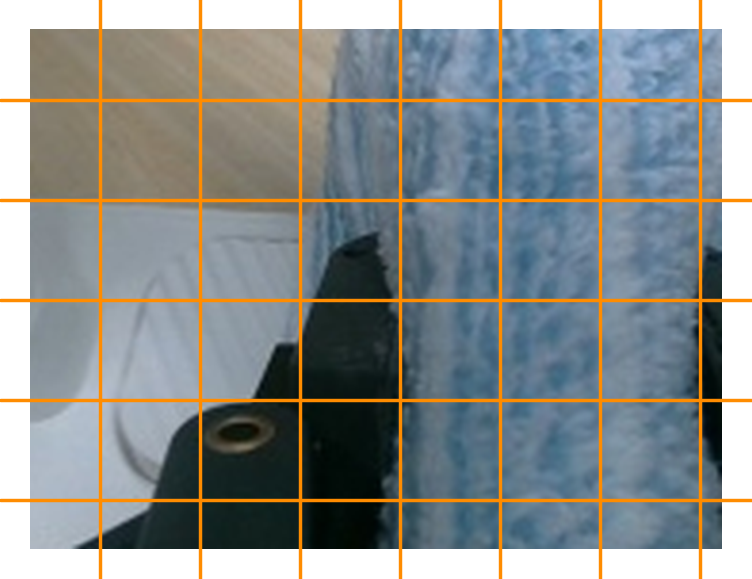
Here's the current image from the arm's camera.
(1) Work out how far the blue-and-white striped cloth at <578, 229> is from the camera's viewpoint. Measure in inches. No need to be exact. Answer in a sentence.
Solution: It's about 3 in away.
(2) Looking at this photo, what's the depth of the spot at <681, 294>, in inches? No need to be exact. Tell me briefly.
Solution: 3 in or so.
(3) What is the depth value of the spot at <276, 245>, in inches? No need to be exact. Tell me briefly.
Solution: About 5 in from the camera.
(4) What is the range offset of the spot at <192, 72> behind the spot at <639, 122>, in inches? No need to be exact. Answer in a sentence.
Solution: The spot at <192, 72> is 4 in farther back.
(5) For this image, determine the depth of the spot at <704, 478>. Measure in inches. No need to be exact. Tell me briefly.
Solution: Close to 3 in.
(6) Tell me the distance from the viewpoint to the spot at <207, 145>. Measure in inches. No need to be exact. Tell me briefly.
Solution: Close to 7 in.
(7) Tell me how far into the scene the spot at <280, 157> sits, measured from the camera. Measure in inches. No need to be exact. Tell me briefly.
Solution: Looks like 7 in.
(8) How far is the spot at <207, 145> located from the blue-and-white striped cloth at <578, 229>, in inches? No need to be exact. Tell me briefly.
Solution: 4 in or so.
